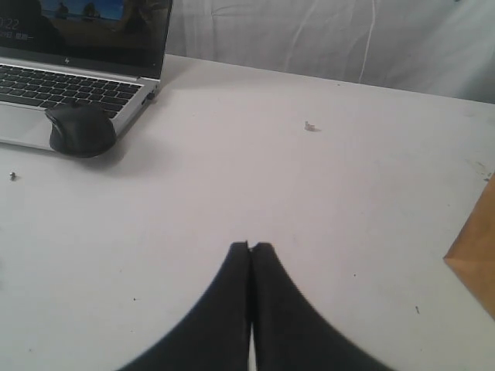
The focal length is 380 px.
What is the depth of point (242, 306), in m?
0.082
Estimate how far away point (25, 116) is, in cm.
49.5
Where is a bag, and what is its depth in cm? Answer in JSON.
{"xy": [476, 263], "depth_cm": 34.0}
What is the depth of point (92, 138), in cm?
42.7
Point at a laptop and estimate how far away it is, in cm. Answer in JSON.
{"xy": [78, 69], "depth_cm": 60.4}
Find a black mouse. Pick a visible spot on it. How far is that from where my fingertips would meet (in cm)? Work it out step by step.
Where the fingertips would meet: at (251, 269), depth ≈ 12.0 cm
Black mouse: at (80, 130), depth ≈ 42.1 cm
Forward = object depth − fingertip depth = 42.1 − 12.0 = 30.1 cm
Right of the fingertips ≈ -18.4 cm
Down from the fingertips ≈ -7.4 cm
Total distance = √(forward² + right² + down²) = √(30.1² + (-18.4)² + (-7.4)²) = 36.0 cm
